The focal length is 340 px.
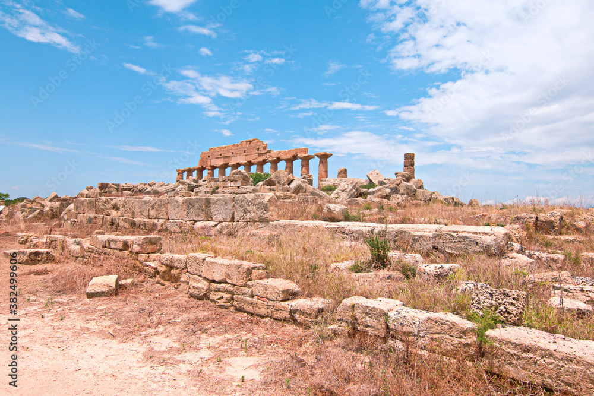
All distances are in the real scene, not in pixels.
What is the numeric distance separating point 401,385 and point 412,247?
127 inches

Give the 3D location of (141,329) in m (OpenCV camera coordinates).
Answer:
(-1.91, 1.61, 4.13)

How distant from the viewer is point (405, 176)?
1916cm

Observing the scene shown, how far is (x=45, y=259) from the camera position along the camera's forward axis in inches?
309

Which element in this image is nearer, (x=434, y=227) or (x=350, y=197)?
(x=434, y=227)

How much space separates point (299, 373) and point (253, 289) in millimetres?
1686

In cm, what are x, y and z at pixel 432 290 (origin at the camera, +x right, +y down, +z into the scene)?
(138, 94, 343)

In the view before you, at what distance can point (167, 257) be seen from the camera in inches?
239

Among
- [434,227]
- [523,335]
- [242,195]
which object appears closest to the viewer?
[523,335]

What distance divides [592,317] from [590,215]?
23.7 ft

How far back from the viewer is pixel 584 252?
19.6 ft

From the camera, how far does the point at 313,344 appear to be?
342cm

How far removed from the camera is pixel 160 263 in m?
6.24

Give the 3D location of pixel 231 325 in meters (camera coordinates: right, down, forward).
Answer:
(-0.82, 1.59, 4.22)

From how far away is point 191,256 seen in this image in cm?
554

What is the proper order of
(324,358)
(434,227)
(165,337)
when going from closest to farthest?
(324,358), (165,337), (434,227)

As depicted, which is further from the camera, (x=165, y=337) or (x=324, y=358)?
(x=165, y=337)

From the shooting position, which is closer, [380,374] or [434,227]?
[380,374]

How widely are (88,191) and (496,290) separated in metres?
16.9

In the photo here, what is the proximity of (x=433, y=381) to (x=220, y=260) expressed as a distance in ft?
10.8

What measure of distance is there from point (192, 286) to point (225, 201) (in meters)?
2.70

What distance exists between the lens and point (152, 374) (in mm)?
3068

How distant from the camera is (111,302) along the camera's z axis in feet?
17.0
